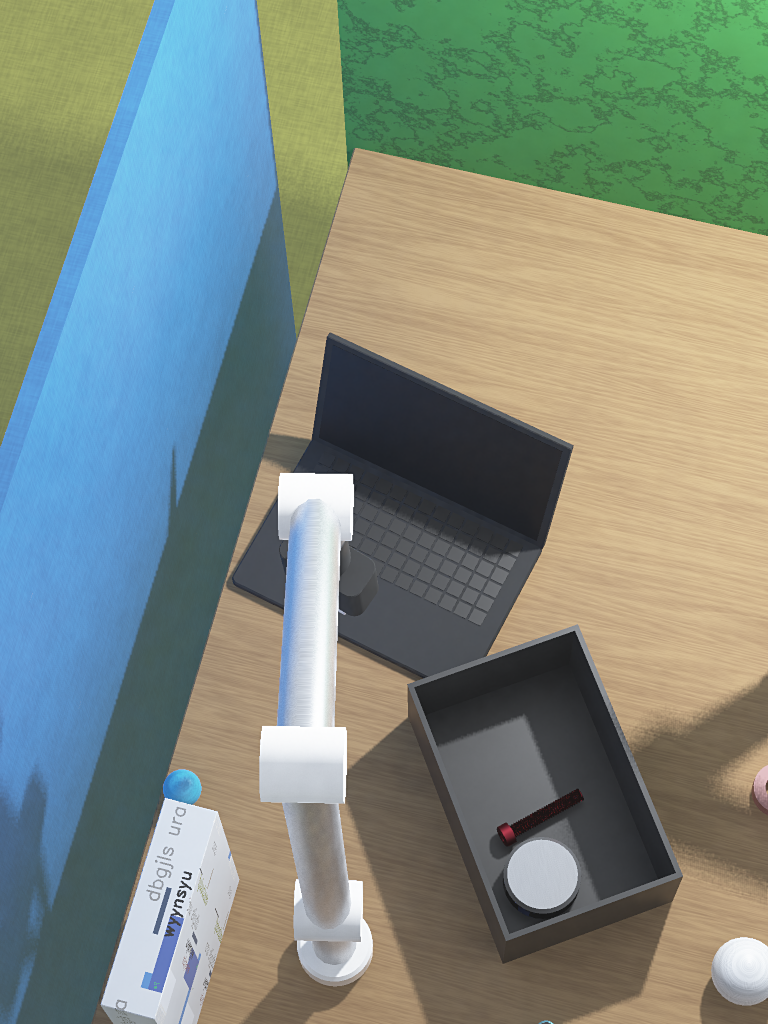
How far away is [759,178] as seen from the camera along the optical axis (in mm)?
2809

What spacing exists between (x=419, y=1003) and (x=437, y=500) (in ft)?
1.92

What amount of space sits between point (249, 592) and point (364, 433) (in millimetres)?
228

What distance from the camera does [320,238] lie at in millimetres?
3718

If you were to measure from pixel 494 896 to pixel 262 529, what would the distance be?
0.54m

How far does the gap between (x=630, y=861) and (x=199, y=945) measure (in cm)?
49.9

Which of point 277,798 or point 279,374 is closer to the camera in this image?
point 277,798

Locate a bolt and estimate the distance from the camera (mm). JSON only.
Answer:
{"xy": [537, 817], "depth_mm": 2633}

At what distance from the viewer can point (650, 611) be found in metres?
2.74

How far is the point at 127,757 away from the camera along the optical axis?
304.1cm

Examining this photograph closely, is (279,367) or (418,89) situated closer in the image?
(418,89)

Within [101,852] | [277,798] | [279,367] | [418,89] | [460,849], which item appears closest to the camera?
[277,798]

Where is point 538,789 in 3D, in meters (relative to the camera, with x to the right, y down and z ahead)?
(0.173, 0.311, 2.664)

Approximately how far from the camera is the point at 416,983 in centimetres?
258.8

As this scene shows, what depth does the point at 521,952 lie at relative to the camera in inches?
101.25

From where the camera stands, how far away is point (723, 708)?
2.70m

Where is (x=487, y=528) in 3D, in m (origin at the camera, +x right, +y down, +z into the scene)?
(0.121, 0.019, 2.774)

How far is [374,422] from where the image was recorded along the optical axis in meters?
2.74
